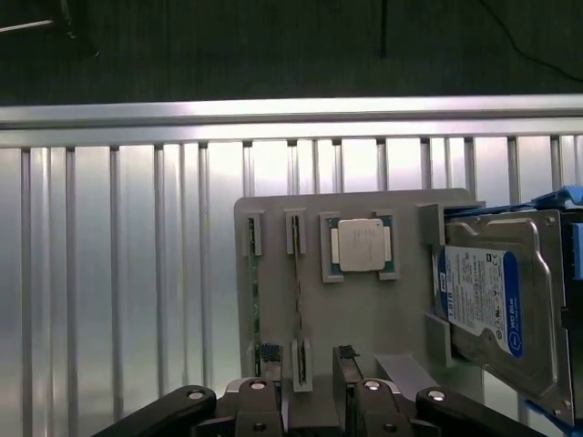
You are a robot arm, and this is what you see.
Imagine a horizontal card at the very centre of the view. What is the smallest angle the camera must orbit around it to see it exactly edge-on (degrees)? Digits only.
87
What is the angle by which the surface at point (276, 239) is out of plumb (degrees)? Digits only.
88
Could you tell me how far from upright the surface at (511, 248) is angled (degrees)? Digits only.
2
